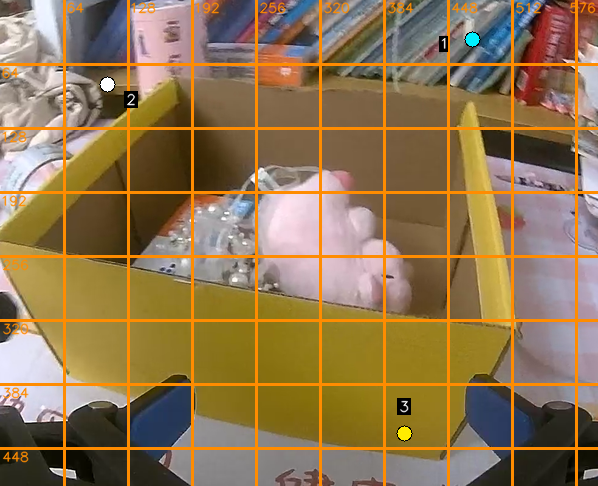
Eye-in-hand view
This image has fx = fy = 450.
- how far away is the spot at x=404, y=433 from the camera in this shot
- 21.2cm
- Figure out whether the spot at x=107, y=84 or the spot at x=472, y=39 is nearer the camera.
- the spot at x=472, y=39
